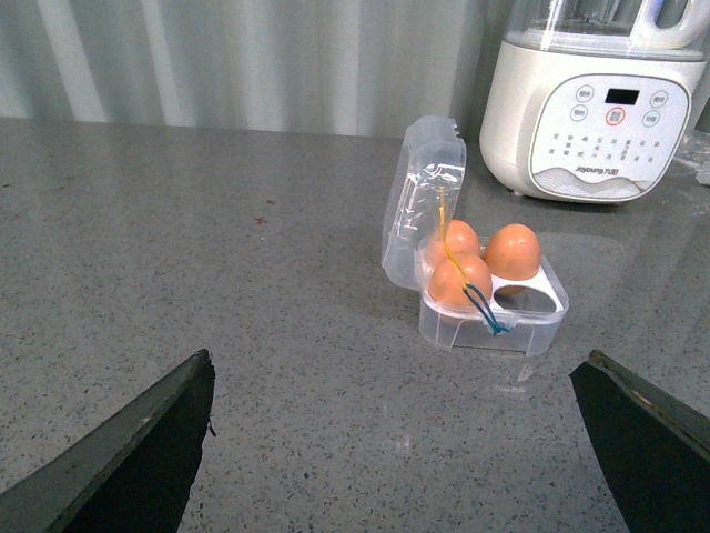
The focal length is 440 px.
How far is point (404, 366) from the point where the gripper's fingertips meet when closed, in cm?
19.5

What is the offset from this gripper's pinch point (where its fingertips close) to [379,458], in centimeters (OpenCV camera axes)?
(0.5, 7.7, 13.3)

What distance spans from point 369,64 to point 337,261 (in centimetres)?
43.6

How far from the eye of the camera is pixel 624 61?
17.10 inches

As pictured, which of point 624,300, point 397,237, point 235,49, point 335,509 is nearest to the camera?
point 335,509

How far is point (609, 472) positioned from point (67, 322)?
1.121 ft

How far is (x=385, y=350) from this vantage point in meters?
0.30

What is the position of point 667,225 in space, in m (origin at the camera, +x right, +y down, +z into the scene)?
(0.360, -0.054, 0.504)

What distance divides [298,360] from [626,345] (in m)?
0.24

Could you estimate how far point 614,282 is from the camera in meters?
0.40

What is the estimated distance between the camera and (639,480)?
0.08m

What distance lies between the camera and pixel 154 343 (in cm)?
29.9

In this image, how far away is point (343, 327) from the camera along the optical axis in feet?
1.06

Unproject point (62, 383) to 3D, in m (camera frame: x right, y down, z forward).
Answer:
(-0.178, 0.067, 0.267)

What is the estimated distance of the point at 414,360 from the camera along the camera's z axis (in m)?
0.30

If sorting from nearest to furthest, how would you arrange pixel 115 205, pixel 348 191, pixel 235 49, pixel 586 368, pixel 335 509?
pixel 586 368, pixel 335 509, pixel 115 205, pixel 348 191, pixel 235 49

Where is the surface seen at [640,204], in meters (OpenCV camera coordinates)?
(0.359, -0.086, 0.550)

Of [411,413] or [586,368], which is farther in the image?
[411,413]

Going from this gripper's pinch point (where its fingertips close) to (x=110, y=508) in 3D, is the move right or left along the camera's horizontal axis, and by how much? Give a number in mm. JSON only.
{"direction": "left", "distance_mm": 45}

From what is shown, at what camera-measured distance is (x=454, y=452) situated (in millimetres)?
239

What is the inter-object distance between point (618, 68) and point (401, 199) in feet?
1.08

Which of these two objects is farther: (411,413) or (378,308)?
(378,308)

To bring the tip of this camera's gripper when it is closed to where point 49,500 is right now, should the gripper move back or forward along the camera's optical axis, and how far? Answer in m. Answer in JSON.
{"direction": "back", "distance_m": 0.043}

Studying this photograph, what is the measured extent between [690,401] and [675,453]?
0.872 ft

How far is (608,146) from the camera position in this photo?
0.47 m

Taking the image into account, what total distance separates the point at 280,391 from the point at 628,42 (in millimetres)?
500

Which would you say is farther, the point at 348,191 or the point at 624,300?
the point at 348,191
